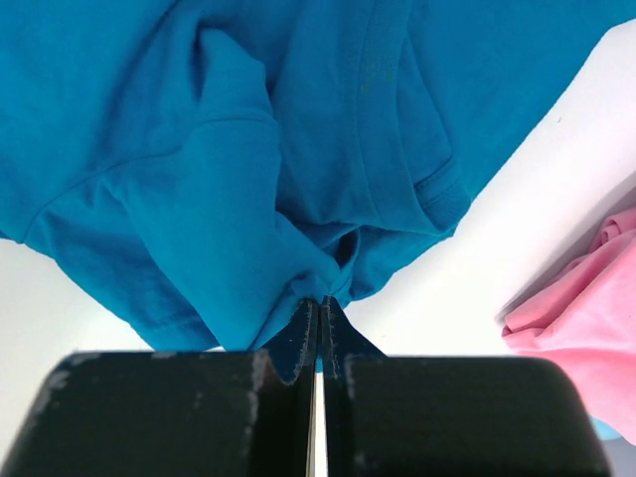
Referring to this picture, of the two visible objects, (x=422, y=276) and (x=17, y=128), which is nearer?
(x=17, y=128)

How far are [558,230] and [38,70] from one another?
0.923 ft

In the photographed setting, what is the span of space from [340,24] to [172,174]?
88 mm

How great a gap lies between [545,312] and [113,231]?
0.257m

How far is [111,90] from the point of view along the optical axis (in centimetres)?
14.8

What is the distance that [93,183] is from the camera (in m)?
0.164

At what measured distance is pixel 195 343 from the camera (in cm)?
20.5

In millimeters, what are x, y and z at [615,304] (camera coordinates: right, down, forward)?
(175, 32, 232)

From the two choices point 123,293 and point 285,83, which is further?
point 123,293

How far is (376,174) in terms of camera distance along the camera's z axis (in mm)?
165

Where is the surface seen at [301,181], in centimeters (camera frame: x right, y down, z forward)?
(-0.9, -2.9, 16.7)

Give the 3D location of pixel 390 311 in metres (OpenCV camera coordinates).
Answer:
(0.044, 0.040, 0.256)

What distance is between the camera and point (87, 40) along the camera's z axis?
13.6 centimetres

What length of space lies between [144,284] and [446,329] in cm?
19.8

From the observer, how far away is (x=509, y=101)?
0.617ft

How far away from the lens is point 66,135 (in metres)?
0.153

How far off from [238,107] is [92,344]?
0.171 metres

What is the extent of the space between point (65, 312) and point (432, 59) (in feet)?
0.746

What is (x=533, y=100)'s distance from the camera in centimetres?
19.2

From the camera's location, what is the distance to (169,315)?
0.661ft
